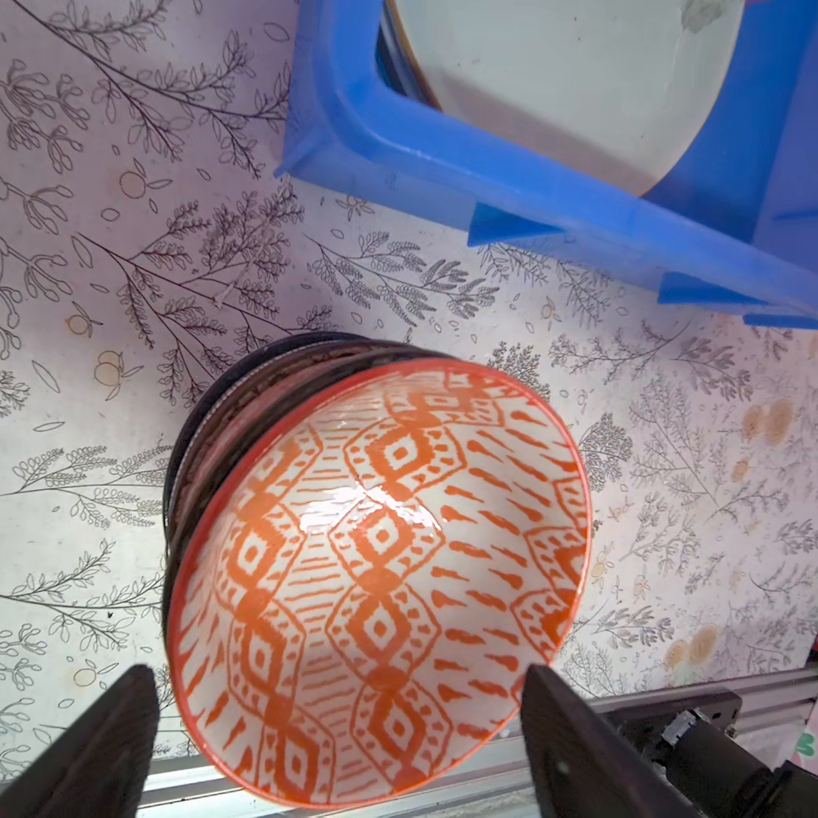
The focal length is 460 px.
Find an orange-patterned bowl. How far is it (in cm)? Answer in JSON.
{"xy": [385, 566], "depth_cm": 16.7}
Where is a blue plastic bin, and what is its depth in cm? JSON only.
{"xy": [804, 223], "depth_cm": 29.7}
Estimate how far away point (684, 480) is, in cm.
36.4
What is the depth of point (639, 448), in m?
0.33
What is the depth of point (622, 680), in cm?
39.4
